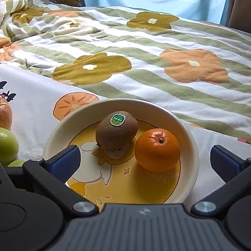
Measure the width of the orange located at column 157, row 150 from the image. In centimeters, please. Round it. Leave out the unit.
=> 6
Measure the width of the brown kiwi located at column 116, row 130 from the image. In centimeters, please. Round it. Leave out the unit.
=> 6
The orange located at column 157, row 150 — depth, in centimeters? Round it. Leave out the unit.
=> 24
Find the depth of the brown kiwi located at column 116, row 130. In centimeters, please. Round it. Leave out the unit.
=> 27
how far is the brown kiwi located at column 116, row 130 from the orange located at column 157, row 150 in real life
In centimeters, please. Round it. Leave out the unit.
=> 6
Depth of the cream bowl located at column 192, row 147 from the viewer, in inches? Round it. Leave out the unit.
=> 10
